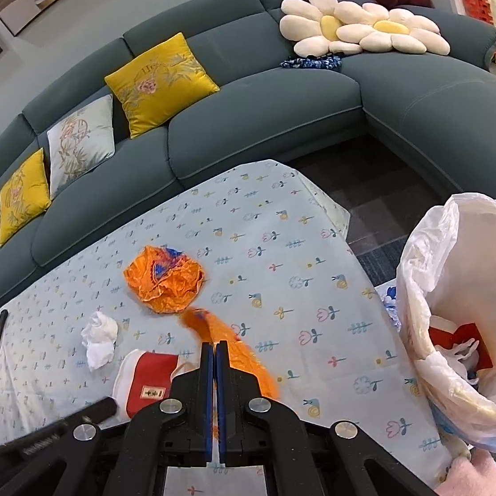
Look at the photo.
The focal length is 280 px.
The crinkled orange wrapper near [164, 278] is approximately 3.4 inches in width.
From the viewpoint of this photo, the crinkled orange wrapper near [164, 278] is 14.3 inches away.
